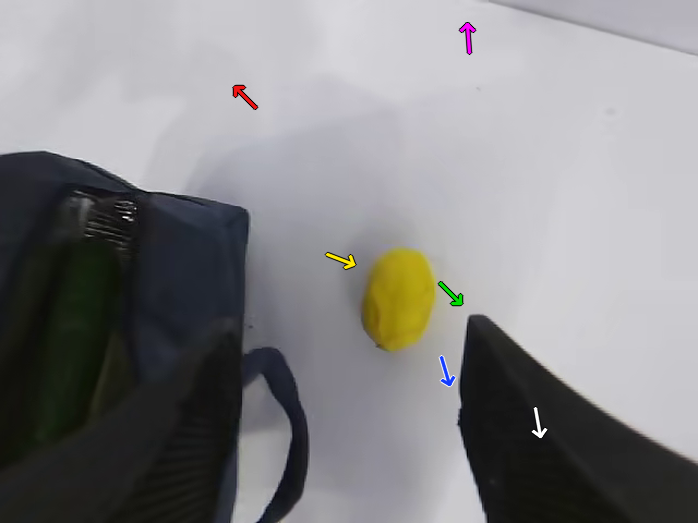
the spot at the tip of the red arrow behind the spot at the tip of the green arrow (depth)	4 in.
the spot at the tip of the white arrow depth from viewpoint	3 in.
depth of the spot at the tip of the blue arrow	15 in.
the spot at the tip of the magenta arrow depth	17 in.
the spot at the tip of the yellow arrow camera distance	17 in.
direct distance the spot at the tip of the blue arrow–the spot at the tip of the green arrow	2 in.
